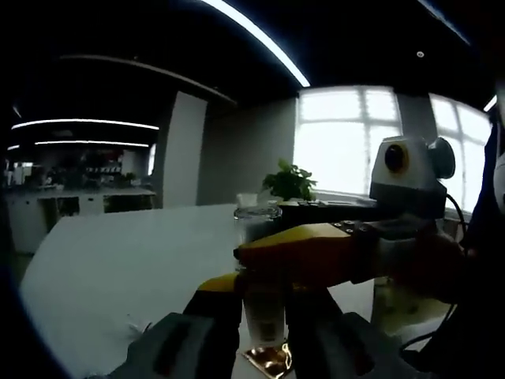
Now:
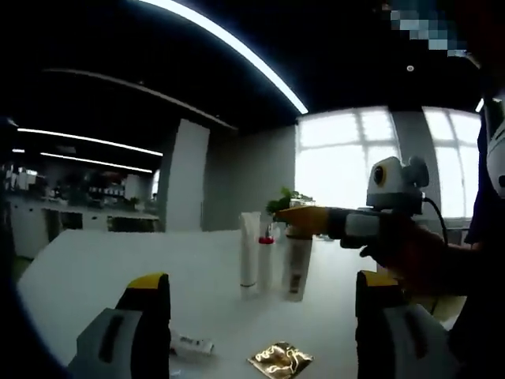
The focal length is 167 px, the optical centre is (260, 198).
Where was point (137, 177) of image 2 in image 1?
[134, 152]
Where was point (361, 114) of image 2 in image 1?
[365, 91]
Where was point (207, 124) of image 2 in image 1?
[204, 96]
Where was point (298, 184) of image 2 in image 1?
[296, 158]
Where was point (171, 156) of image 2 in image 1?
[168, 130]
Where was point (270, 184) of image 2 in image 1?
[268, 157]
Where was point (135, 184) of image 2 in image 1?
[131, 159]
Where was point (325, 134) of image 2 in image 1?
[326, 109]
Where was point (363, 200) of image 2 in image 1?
[362, 179]
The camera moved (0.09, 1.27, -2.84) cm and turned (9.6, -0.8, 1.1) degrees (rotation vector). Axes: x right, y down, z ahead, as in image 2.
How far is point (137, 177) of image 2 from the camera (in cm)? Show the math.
In image 1: (134, 152)
Lens distortion: too large to triangulate
Depth by eye ≈ 397.0 cm
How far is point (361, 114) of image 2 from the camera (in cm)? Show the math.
In image 1: (365, 91)
Lens distortion: too large to triangulate
Depth by eye ≈ 210.8 cm
